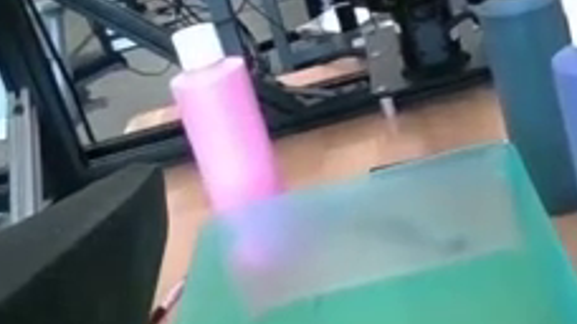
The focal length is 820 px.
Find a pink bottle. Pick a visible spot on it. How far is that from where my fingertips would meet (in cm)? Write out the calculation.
Where the fingertips would meet: pixel (445, 201), depth ~ 10.9 cm
Pink bottle: pixel (223, 115), depth ~ 51.2 cm
Forward = object depth - fingertip depth = 51.2 - 10.9 = 40.3 cm
Right of the fingertips ~ -9.9 cm
Down from the fingertips ~ 1.5 cm
Straight-line distance = sqrt(forward**2 + right**2 + down**2) = sqrt(40.3**2 + (-9.9)**2 + 1.5**2) = 41.5 cm
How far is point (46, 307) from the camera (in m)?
0.074
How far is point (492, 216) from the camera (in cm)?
46.1
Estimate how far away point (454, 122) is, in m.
0.690
